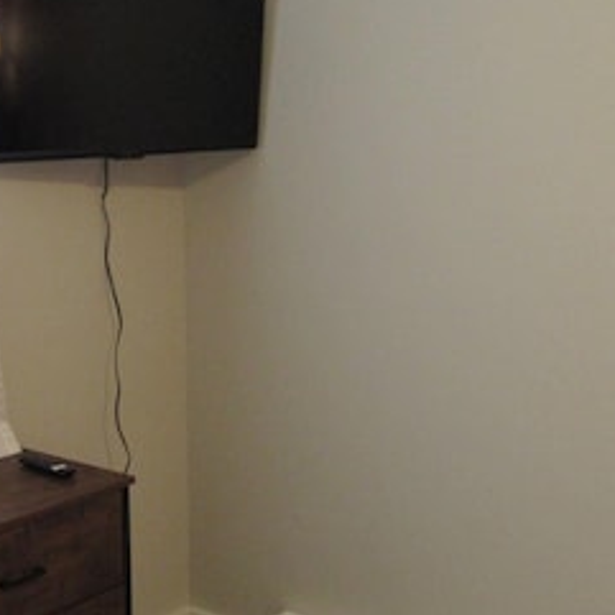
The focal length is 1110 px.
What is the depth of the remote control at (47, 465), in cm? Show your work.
Edge pixels: (18, 458), (76, 472)
Physical size across the line of sight ~ 14.0 cm
Apparent size = sqrt((76 - 18)**2 + (472 - 458)**2) = 60 px
Distance from the camera = focal length * physical size / apparent size = 1110 * 14.0 / 60 = 259.0 cm
